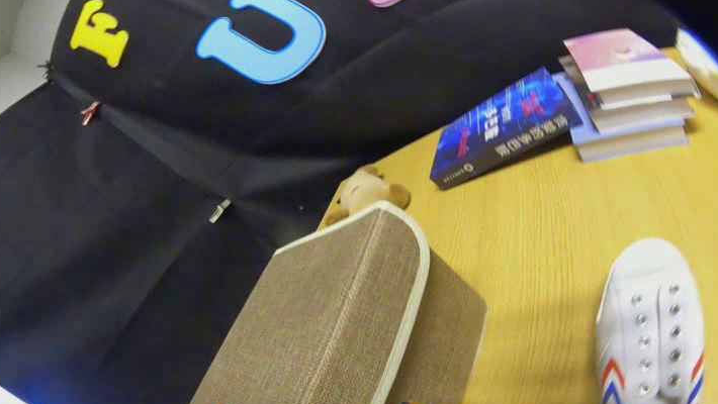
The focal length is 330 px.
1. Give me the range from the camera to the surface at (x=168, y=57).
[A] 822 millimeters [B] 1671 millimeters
A
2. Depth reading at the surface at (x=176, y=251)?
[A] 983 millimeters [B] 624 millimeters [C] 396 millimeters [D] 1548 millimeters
A
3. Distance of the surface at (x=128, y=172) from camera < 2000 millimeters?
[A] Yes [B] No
A
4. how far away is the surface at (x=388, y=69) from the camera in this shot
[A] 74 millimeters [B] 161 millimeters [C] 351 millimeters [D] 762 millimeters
D
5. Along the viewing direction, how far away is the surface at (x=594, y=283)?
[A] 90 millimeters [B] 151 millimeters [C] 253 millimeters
C
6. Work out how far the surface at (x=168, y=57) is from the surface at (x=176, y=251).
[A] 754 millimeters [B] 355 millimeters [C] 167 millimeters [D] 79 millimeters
A
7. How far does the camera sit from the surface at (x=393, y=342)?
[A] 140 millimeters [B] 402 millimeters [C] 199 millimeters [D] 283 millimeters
C
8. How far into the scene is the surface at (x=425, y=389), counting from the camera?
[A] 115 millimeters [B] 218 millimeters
B
